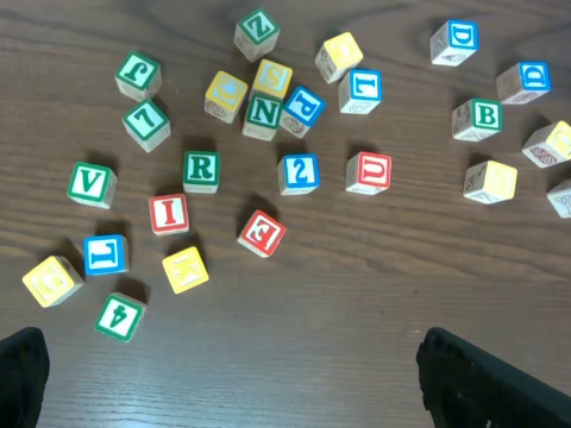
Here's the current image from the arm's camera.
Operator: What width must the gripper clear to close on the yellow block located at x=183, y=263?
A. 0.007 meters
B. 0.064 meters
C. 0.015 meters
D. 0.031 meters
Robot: D
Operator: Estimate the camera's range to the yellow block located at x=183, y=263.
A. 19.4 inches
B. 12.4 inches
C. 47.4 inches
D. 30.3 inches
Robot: B
